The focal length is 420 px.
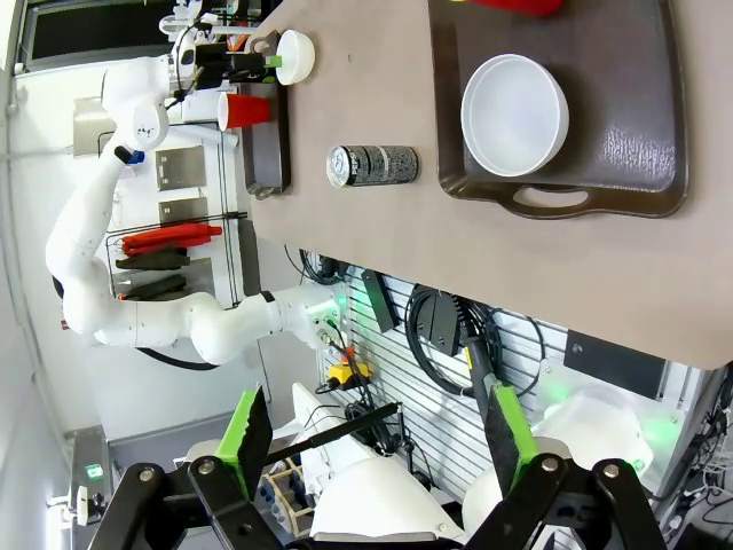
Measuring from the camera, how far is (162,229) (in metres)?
3.604

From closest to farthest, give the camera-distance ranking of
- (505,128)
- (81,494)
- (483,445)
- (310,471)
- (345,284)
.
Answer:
(505,128) < (483,445) < (345,284) < (310,471) < (81,494)

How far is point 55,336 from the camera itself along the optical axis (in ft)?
10.881

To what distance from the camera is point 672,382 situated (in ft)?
1.349

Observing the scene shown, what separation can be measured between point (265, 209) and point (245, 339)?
34.8 cm

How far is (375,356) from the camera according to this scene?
3.339 feet

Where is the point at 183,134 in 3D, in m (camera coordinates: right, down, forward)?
(-1.827, -1.448, 3.578)

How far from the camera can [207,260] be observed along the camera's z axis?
4084 millimetres

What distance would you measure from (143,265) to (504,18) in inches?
151.44

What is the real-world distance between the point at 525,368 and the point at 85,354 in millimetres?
4353

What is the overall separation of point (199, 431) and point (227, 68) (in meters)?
4.386

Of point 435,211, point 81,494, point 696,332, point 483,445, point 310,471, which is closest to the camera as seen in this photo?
point 696,332

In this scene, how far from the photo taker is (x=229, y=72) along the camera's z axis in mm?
687

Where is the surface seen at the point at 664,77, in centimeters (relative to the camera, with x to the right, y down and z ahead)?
(23.8, -16.8, 24.8)

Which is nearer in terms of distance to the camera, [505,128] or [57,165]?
[505,128]

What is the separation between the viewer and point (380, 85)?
56.6 centimetres

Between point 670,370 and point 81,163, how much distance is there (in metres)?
4.214

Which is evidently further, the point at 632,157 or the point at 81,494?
the point at 81,494

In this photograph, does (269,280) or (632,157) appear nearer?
(632,157)

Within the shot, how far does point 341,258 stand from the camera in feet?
2.501

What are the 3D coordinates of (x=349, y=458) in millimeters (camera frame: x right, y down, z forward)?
(-63, 492, 1100)

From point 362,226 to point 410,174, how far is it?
17.1cm

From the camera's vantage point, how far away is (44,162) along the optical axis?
286.3cm
